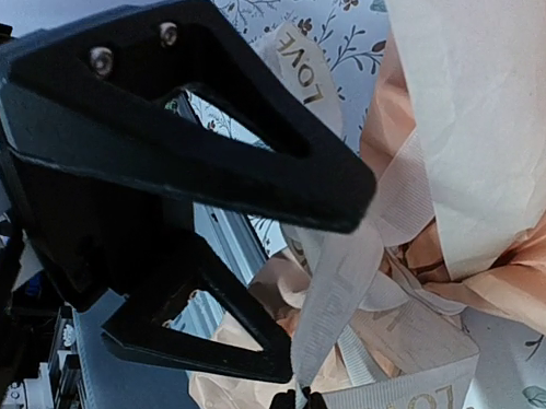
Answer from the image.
Work out how far point column 43, row 209 is from the camera's viewpoint. Report lengths in cm. Tell me briefly.

The distance from the camera to point column 43, row 209 is 9.3 cm.

In this image, is point column 138, row 109 over 2.6 cm away from the camera?

yes

Need depth of point column 491, row 349 from the camera. Report lengths in cm. Tell me briefly.

Along the camera's viewing axis, point column 491, row 349 is 13.6 cm out.

What depth does the camera see point column 151, row 117 at (cm)? Tell me briefly.

The distance between the lens and point column 151, row 117 is 6.5 cm.

